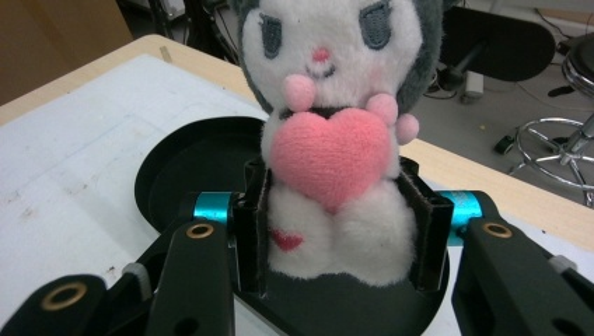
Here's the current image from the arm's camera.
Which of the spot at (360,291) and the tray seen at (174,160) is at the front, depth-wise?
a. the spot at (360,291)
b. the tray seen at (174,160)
a
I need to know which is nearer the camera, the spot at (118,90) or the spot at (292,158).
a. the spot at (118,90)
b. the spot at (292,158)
b
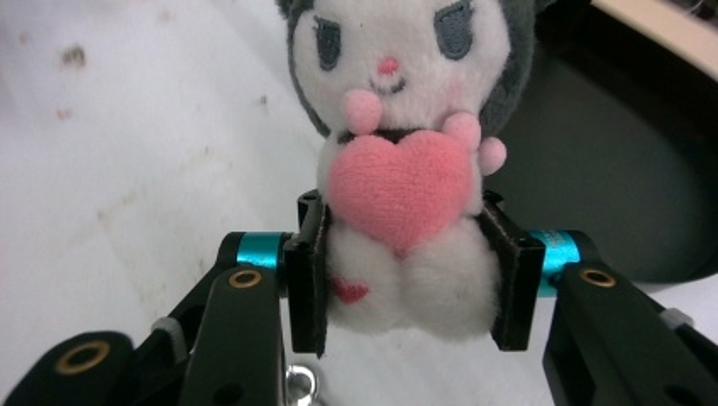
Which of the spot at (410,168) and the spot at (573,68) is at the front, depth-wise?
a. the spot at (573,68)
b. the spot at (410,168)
b
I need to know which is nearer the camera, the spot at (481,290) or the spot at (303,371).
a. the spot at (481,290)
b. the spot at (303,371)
a
